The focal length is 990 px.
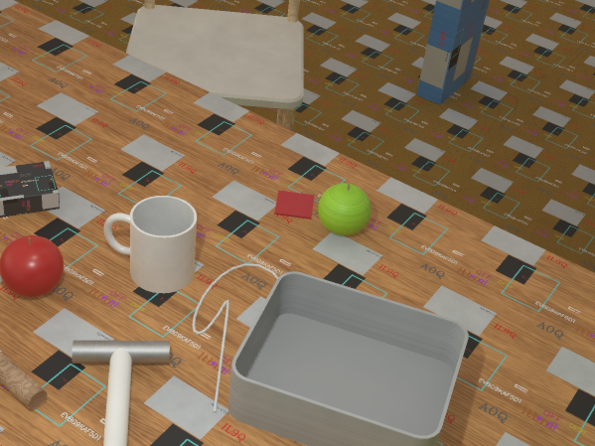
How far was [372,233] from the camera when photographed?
1385 millimetres

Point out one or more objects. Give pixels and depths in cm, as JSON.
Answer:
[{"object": "mug", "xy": [158, 253], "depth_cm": 121.0}, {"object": "box", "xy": [23, 189], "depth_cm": 133.6}, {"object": "hammer", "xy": [119, 379], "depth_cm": 110.4}]

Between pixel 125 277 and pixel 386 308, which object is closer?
pixel 386 308

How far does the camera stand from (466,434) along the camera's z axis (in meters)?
1.127

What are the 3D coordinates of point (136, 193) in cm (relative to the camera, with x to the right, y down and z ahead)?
(-22.7, -4.2, 140.2)

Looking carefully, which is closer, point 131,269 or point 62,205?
point 131,269

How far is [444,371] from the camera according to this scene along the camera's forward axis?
1.195 m

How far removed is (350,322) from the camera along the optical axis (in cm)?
122.0

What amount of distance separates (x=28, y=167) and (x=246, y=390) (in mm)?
508

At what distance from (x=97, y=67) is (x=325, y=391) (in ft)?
2.512

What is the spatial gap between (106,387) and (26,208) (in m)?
0.331

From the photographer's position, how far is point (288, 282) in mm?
1208

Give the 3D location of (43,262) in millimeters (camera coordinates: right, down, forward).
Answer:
(-303, 47, 1185)

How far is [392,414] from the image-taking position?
1134 millimetres

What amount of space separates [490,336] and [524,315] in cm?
6.7

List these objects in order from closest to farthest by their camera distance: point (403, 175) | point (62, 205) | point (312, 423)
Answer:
point (312, 423), point (62, 205), point (403, 175)

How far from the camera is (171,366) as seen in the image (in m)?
1.161

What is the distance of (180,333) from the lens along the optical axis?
1.203m
